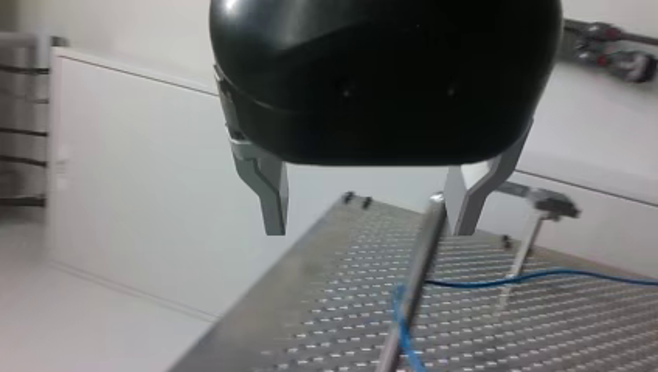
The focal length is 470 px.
Q: From this vantage point, how far off is point 335,258?
(a) 0.5 metres
(b) 1.0 metres
(c) 0.1 metres
(d) 0.3 metres
A: (a) 0.5 metres
Q: Checking: how far is point 145,210 from the slim metal upright post at 422,256?
(a) 1.3 metres
(b) 2.1 metres
A: (a) 1.3 metres
Q: Is it point 145,210 or the slim metal upright post at 422,256 that's closer to the camera?
(a) the slim metal upright post at 422,256
(b) point 145,210
A: (a) the slim metal upright post at 422,256
Q: what depth is point 433,316 at
(a) 1.3 metres
(b) 0.4 metres
(c) 0.8 metres
A: (b) 0.4 metres
Q: Which has the larger distance to the camera, point 58,264 or point 557,140?
(a) point 557,140
(b) point 58,264
A: (b) point 58,264
Q: For this image, is point 104,20 less than 0.8 metres away from the camera?
(a) Yes
(b) No
A: (b) No
